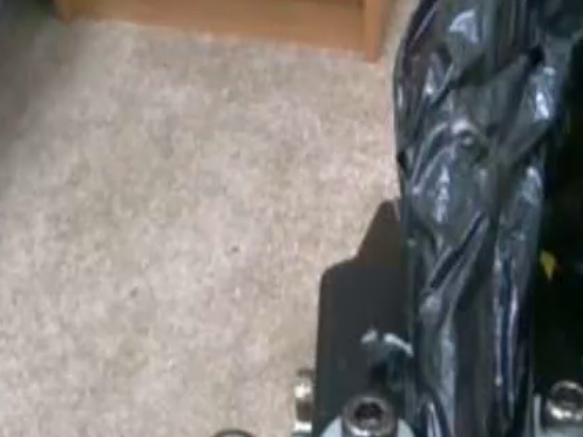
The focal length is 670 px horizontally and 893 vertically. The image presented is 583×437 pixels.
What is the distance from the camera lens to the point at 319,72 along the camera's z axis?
2.296 feet

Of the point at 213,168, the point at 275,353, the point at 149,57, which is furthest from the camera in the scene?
the point at 149,57

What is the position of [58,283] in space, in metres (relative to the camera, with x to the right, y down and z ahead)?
(-0.190, 0.041, 0.554)

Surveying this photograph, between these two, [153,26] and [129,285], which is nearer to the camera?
[129,285]

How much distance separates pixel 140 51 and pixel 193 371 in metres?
0.353

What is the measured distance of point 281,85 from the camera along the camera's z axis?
0.692 m

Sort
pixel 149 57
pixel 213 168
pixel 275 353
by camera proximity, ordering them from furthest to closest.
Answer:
pixel 149 57 → pixel 213 168 → pixel 275 353

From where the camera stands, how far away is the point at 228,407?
470mm

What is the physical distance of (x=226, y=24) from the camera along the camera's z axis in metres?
0.754

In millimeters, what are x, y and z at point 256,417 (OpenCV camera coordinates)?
(-24, 104, 463)

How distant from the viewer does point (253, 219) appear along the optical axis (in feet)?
1.902

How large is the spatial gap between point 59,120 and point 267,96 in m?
0.209

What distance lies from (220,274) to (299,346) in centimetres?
8.8

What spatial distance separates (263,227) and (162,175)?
0.368ft

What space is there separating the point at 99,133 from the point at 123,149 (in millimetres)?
34

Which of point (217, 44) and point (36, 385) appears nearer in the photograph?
point (36, 385)

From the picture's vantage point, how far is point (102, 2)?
788 millimetres

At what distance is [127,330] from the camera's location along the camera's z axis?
0.519 m

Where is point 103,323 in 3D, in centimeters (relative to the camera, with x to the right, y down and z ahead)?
(-14.5, 6.2, 52.4)

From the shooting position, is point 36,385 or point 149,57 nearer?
point 36,385

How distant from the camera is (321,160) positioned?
620 mm

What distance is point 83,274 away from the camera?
0.558 m

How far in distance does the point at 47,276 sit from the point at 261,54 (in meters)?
0.293
